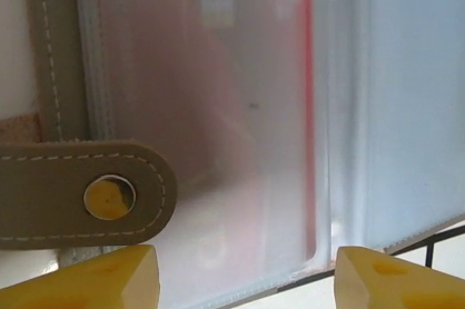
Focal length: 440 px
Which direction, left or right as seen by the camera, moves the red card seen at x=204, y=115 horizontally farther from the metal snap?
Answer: right
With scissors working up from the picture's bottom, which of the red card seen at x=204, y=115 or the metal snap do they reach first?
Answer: the metal snap
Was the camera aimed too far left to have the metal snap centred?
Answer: no
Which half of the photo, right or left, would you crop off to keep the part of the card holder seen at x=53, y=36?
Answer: right
